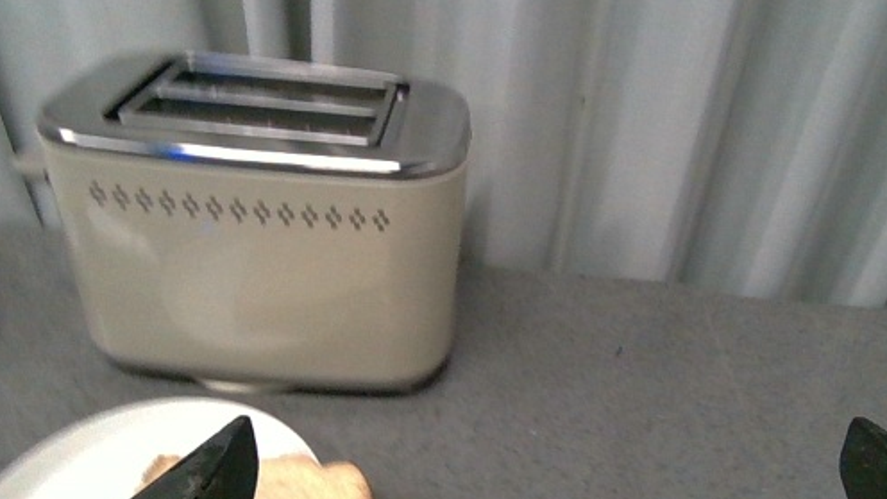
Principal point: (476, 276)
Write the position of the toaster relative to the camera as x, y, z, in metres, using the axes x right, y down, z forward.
(-0.120, -0.038, 0.403)
